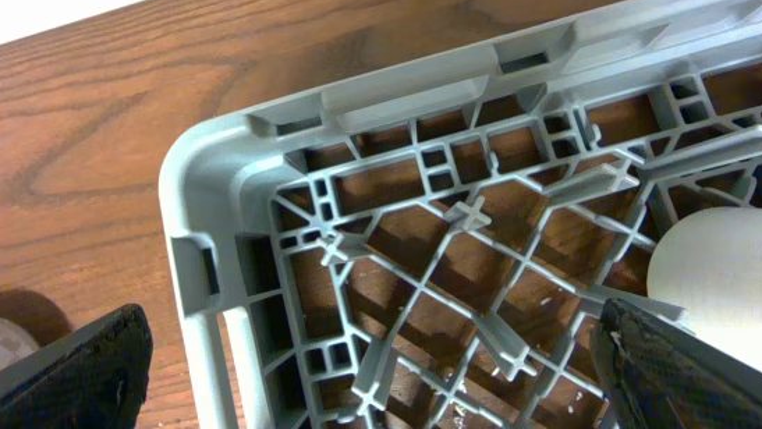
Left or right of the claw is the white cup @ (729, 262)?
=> right
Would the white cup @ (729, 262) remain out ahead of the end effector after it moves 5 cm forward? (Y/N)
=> Y
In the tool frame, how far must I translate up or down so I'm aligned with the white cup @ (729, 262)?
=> down 2.6 cm
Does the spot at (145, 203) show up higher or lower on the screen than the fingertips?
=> higher
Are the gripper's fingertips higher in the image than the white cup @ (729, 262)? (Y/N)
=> N
